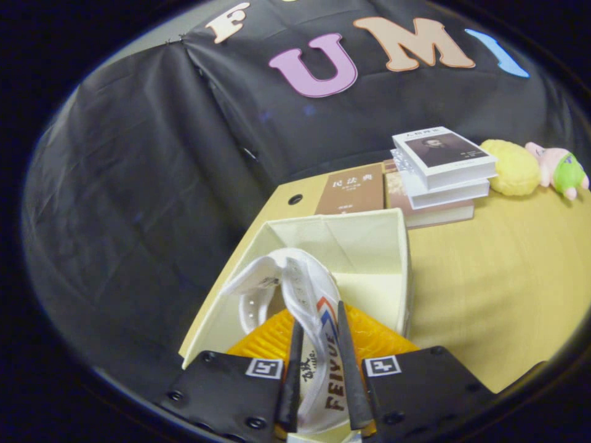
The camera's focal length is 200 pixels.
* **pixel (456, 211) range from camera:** 29 cm
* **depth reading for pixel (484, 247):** 23 cm
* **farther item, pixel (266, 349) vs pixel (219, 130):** pixel (219, 130)
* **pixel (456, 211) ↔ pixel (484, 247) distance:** 10 cm
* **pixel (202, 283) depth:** 68 cm
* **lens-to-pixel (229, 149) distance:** 79 cm
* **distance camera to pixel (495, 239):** 23 cm
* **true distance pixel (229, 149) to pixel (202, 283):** 64 cm
